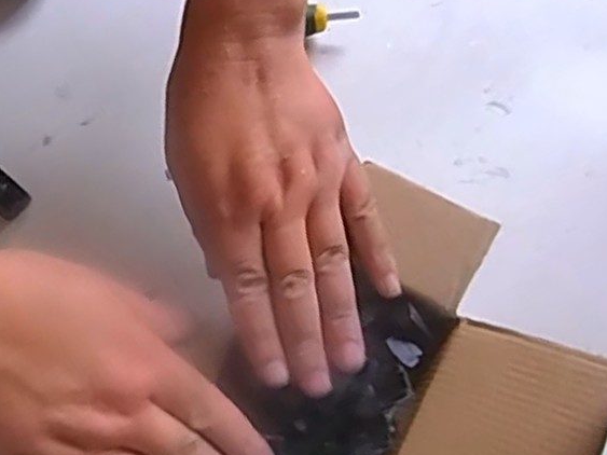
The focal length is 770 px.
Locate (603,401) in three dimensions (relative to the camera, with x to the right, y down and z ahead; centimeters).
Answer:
(12.4, 7.2, 33.3)

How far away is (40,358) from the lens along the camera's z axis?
11.67 inches

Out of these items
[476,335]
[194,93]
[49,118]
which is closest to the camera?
[194,93]

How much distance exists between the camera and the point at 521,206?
46.2cm

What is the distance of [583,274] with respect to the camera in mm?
453

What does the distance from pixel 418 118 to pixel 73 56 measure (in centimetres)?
20.6

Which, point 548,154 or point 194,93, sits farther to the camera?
point 548,154

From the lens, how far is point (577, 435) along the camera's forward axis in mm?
331

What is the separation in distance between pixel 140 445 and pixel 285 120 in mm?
157

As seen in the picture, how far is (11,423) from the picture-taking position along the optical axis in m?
0.30

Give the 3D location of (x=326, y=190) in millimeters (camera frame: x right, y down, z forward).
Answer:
(10, -17, 362)

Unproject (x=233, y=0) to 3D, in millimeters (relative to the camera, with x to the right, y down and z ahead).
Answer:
(-31, -99, 338)

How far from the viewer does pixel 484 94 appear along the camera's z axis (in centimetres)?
47.6

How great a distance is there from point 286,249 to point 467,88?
7.33 inches

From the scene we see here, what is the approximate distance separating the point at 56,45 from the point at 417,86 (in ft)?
0.71

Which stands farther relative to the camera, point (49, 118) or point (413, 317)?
point (49, 118)

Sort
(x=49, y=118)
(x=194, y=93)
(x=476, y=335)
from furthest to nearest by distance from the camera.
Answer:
1. (x=49, y=118)
2. (x=476, y=335)
3. (x=194, y=93)

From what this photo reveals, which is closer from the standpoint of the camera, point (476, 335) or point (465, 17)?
point (476, 335)

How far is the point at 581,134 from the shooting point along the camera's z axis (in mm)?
471

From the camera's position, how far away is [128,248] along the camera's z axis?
0.43m

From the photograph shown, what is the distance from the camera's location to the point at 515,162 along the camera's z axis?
46.7cm

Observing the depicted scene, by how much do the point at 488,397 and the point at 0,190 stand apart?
0.27 metres

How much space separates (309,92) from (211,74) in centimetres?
4.7
